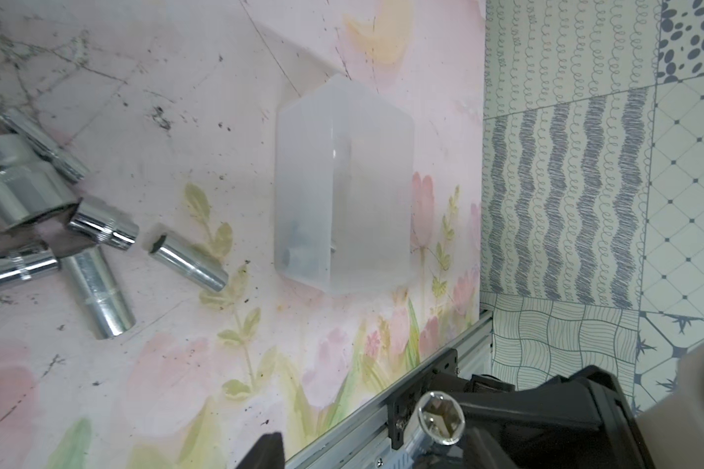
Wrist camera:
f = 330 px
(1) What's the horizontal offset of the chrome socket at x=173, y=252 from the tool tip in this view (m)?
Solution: 0.123m to the left
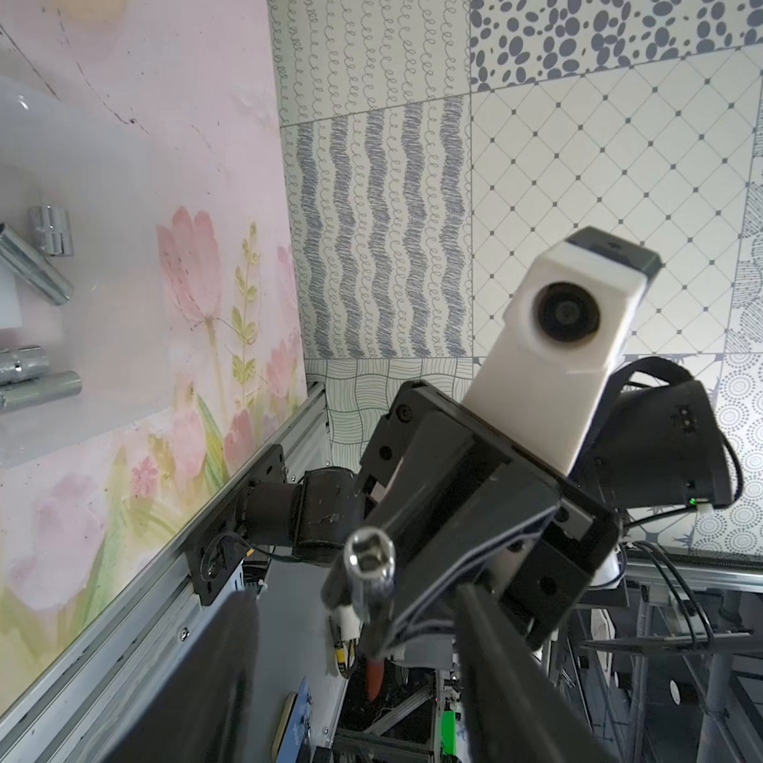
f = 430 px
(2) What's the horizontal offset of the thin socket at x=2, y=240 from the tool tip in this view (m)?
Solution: 0.183m to the left
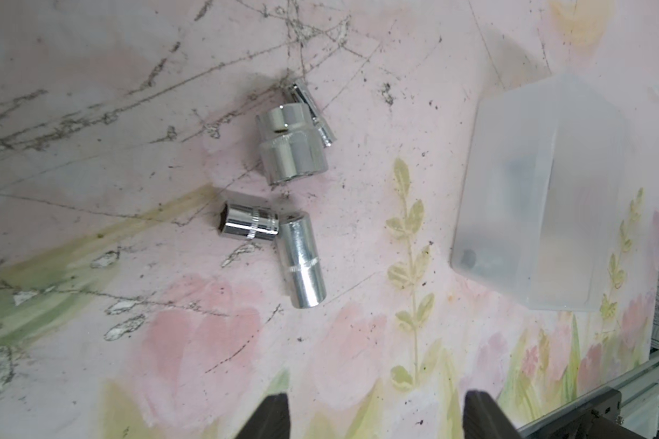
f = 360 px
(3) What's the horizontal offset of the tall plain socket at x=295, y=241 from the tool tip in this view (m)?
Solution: 0.042m to the left
